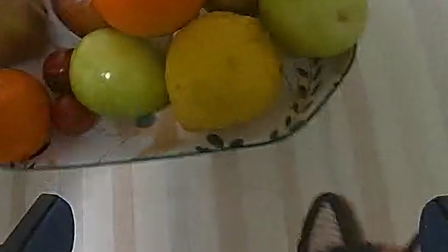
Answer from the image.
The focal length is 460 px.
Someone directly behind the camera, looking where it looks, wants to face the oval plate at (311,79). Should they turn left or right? right
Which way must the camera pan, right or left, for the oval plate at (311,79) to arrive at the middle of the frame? right
